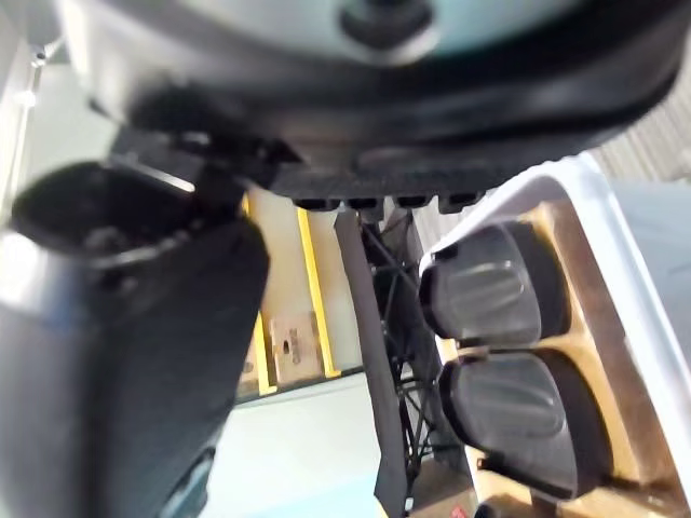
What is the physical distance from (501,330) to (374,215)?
317mm

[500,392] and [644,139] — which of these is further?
[644,139]

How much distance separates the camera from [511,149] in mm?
56

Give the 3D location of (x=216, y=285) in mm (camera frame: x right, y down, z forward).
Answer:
(-25, 4, 61)

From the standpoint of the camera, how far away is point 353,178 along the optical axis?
66 millimetres

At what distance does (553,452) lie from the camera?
1.061ft

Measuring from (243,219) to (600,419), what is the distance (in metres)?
0.387

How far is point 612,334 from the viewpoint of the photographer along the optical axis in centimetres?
29.9

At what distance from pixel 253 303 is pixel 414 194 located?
1.76 inches

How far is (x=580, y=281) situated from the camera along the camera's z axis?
0.311 m

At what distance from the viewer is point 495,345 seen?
0.387 metres

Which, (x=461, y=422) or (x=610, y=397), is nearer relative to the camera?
(x=610, y=397)

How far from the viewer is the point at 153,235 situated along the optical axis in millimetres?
50

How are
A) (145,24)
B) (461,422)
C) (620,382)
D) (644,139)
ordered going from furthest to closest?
(644,139), (461,422), (620,382), (145,24)

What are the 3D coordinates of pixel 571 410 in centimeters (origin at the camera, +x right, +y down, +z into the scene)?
(20.5, 13.6, 30.7)

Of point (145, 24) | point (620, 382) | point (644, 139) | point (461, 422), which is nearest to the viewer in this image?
point (145, 24)

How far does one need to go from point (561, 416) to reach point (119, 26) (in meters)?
0.393

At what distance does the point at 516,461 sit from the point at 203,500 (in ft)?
1.298

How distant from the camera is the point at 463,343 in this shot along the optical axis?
0.439 m

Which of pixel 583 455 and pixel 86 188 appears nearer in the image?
pixel 86 188

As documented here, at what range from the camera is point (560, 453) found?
0.315 m

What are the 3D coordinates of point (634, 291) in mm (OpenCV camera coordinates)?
(227, 22, 263)

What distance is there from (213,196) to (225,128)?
0.013 metres
